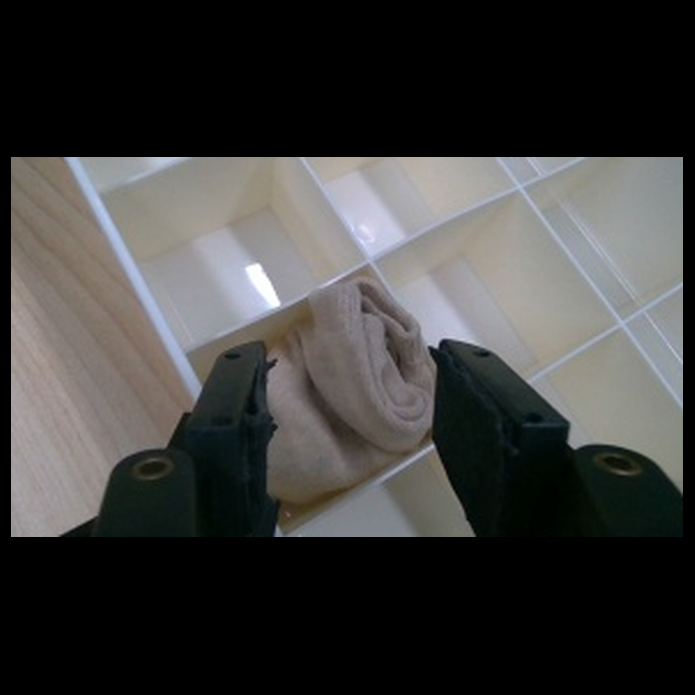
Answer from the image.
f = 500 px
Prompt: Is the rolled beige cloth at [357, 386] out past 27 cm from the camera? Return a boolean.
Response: false

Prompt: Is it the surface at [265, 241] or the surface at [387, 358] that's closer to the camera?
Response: the surface at [387, 358]

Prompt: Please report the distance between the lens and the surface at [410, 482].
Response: around 18.4 cm

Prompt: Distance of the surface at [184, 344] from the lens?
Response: around 18.2 cm

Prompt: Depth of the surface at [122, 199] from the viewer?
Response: around 15.0 cm

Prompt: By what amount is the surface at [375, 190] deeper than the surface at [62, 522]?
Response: around 6.1 cm

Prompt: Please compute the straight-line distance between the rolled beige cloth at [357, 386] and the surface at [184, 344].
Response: around 7.5 cm

